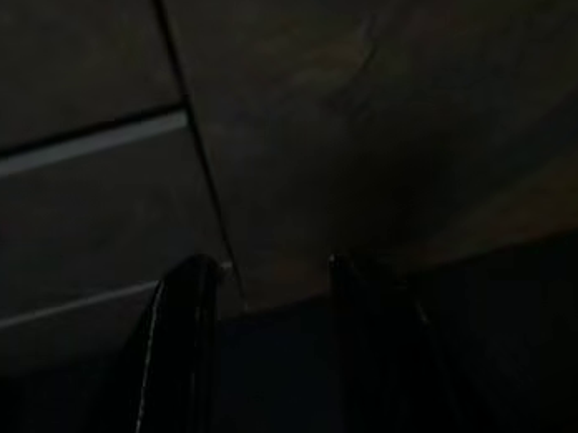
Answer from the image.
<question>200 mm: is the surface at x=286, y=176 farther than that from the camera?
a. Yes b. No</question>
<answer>a</answer>
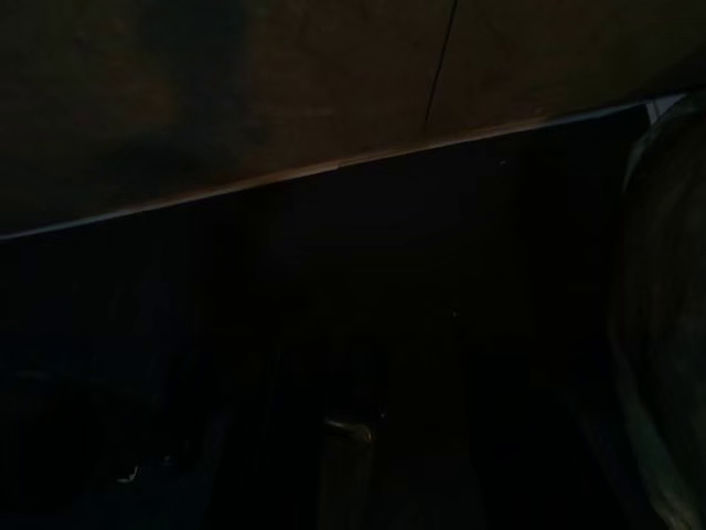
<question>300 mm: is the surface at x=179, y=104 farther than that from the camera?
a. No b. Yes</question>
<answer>b</answer>
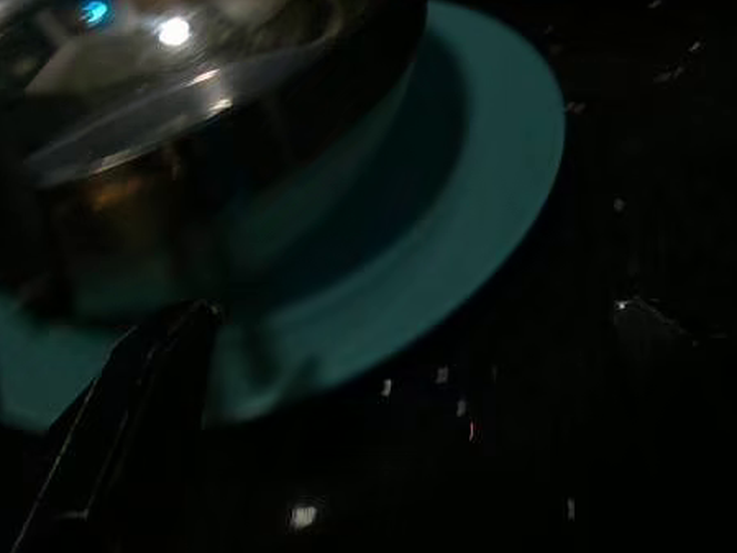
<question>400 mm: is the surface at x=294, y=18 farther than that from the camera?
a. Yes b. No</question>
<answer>b</answer>
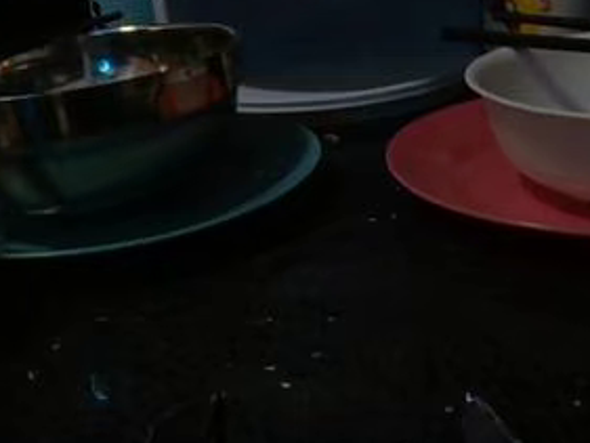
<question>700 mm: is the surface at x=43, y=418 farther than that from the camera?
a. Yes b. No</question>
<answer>b</answer>
